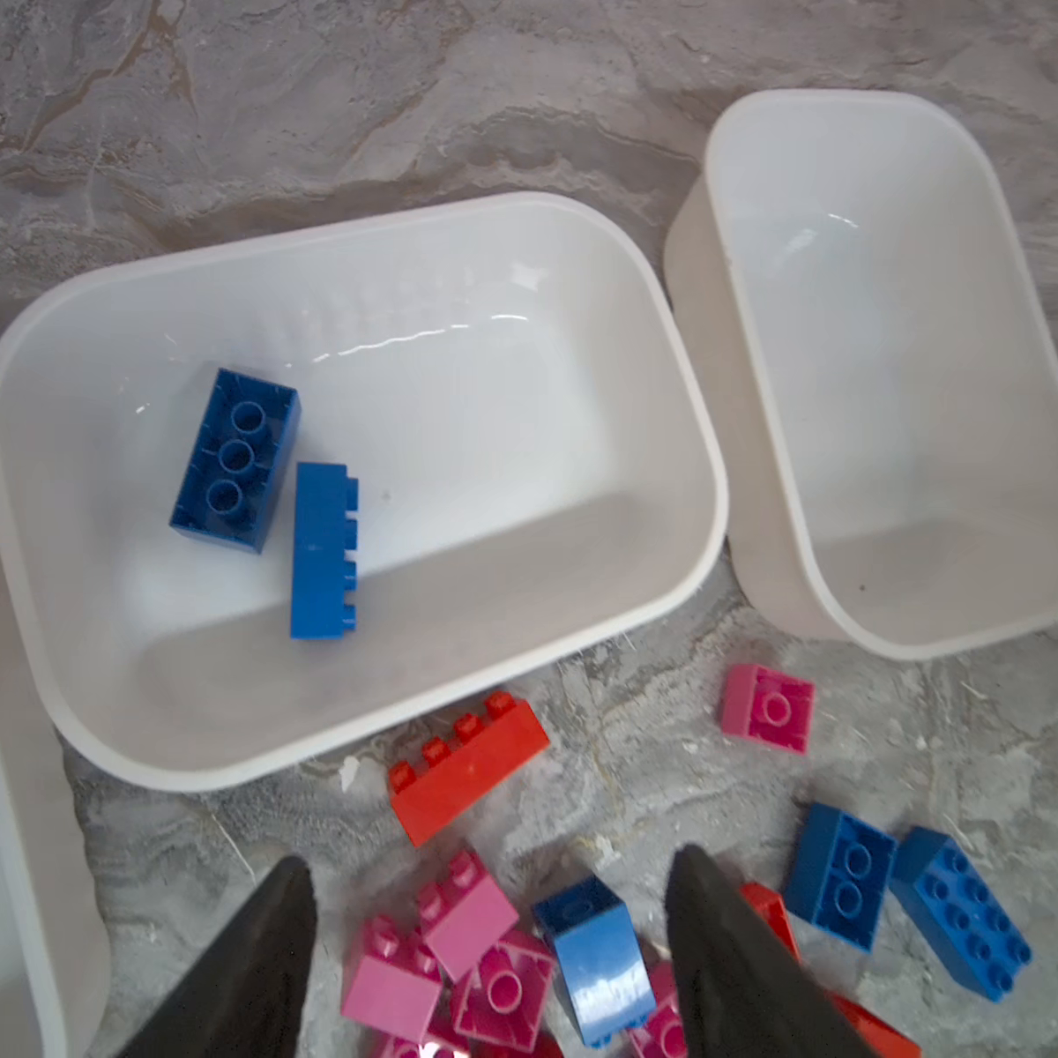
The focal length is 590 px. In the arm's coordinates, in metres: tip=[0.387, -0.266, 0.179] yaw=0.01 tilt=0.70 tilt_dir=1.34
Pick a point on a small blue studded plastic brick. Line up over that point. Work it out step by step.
Small blue studded plastic brick: pixel (938, 887)
Going straight down, the gripper lands at: (411, 768)
Gap right in the picture ~ 0.243 m
Gap up in the picture ~ -0.058 m
Picture right, in the arm's axes = (cos(yaw), sin(yaw)) = (cos(0.01), sin(0.01)) = (1.000, 0.010)
Picture up, in the arm's axes = (-sin(yaw), cos(yaw)) = (-0.010, 1.000)
Move = gap right * picture right + gap up * picture up = 0.243 * (1.000, 0.010) + (-0.058) * (-0.010, 1.000) = (0.244, -0.056) m
New position = tip + move = (0.387, -0.266) + (0.244, -0.056) = (0.631, -0.322) m
Distance to move = sqrt(0.244**2 + (-0.056)**2) = 0.250 m
Lined up before the move (within 0.02 m)? 0.250 >= 0.02, so no
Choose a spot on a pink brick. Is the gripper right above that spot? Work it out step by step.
Pink brick: pixel (767, 699)
Going straight down, the gripper lands at: (411, 768)
Gap right in the picture ~ 0.160 m
Gap up in the picture ~ 0.021 m
Picture right, in the arm's axes = (cos(yaw), sin(yaw)) = (cos(0.01), sin(0.01)) = (1.000, 0.010)
Picture up, in the arm's axes = (-sin(yaw), cos(yaw)) = (-0.010, 1.000)
Move = gap right * picture right + gap up * picture up = 0.160 * (1.000, 0.010) + 0.021 * (-0.010, 1.000) = (0.160, 0.023) m
New position = tip + move = (0.387, -0.266) + (0.160, 0.023) = (0.547, -0.243) m
Distance to move = sqrt(0.160**2 + 0.023**2) = 0.162 m
Lined up (within 0.02 m)? 0.162 >= 0.02, so no
